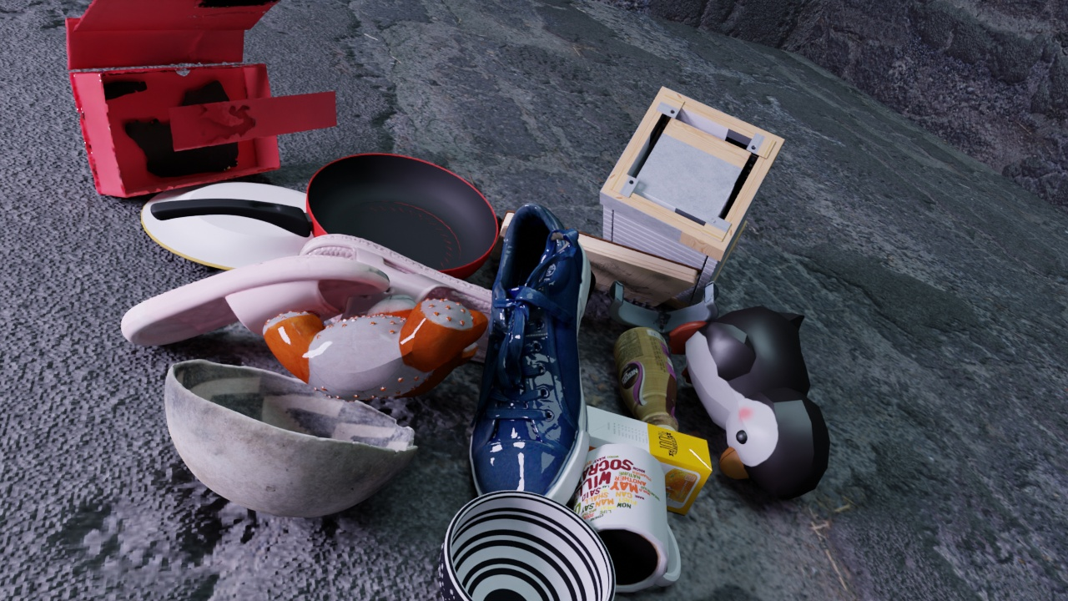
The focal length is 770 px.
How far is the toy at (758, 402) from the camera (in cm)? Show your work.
Edge pixels: (741, 308), (782, 498)
Real size parallel to the image plane ≈ 19.3 cm
Size in the image = √((782 - 741)² + (498 - 308)²) = 194 px
Distance = focal length × real size / size in the image = 770 × 19.3 / 194 = 76.6 cm
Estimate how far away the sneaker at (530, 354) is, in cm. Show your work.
Edge pixels: (545, 207), (505, 491)
Real size parallel to the image plane ≈ 24.3 cm
Size in the image = √((545 - 505)² + (491 - 207)²) = 287 px
Distance = focal length × real size / size in the image = 770 × 24.3 / 287 = 65.2 cm
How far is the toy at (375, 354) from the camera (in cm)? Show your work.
Edge pixels: (263, 339), (487, 323)
Real size parallel to the image plane ≈ 18.6 cm
Size in the image = √((487 - 263)² + (339 - 323)²) = 225 px
Distance = focal length × real size / size in the image = 770 × 18.6 / 225 = 63.7 cm
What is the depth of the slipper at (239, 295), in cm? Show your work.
Edge pixels: (122, 334), (380, 271)
Real size parallel to the image plane ≈ 22.4 cm
Size in the image = √((380 - 122)² + (334 - 271)²) = 266 px
Distance = focal length × real size / size in the image = 770 × 22.4 / 266 = 64.8 cm
